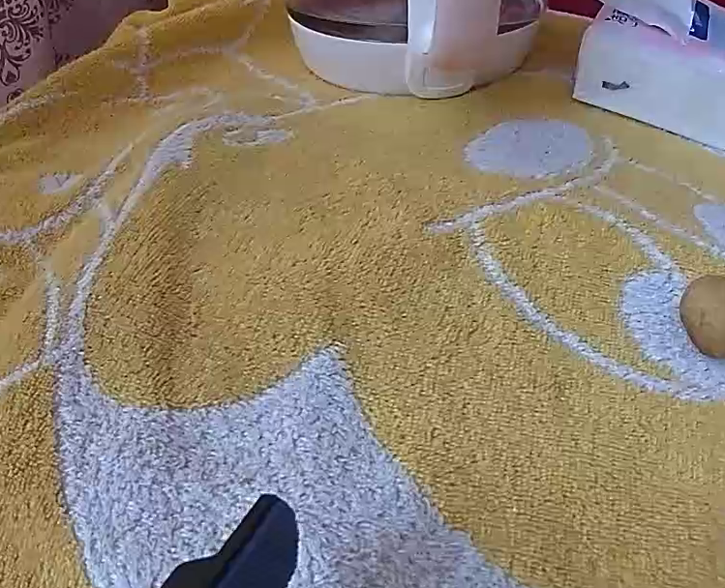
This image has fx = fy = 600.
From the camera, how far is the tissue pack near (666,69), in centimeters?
Approx. 25.7 centimeters.

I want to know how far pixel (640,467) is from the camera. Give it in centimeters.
Approx. 14.5 centimeters.

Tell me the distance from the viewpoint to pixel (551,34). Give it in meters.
Approx. 0.355 meters.

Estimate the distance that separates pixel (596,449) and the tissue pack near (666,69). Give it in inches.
Approx. 8.3 inches.

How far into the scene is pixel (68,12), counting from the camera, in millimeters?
Approx. 582 millimeters.

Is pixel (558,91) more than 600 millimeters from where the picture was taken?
No.

